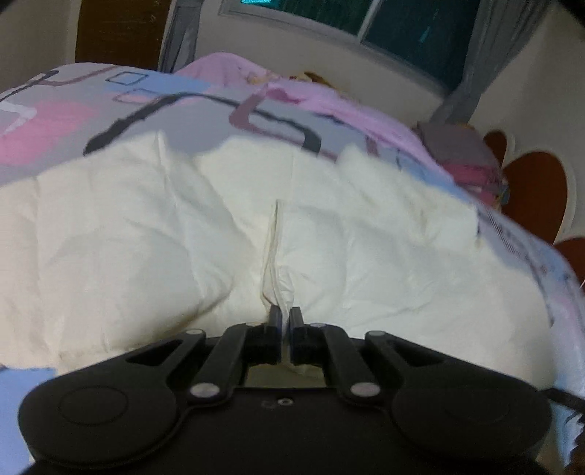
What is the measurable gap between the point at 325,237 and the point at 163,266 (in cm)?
11.7

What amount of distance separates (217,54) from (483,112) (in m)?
1.794

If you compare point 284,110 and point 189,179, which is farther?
point 284,110

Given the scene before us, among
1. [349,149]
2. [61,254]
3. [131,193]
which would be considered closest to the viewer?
[61,254]

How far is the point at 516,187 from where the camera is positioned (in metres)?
1.177

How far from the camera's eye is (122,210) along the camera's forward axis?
5.98 inches

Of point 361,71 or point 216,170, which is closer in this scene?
point 216,170

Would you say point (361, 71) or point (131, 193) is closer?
point (131, 193)

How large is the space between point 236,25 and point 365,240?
1.748m

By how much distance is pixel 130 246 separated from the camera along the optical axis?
139 millimetres

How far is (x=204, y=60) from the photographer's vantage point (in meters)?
0.822

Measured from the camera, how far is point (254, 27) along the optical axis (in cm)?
124.8

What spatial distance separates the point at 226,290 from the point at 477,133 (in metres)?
1.932

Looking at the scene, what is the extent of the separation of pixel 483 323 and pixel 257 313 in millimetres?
205

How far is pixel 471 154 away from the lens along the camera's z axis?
1.185m

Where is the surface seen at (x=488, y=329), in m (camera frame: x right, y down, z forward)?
(0.187, 0.075, 0.195)

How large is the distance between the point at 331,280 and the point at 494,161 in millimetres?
1583

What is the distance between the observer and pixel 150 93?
345mm

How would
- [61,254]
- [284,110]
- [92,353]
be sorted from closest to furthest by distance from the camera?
[92,353]
[61,254]
[284,110]

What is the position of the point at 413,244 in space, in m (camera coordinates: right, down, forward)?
(0.125, -0.004, 0.252)

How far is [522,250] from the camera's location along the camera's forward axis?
467 mm

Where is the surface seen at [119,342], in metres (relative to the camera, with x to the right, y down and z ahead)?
(-0.086, 0.048, 0.113)

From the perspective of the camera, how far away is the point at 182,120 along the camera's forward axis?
1.042 ft
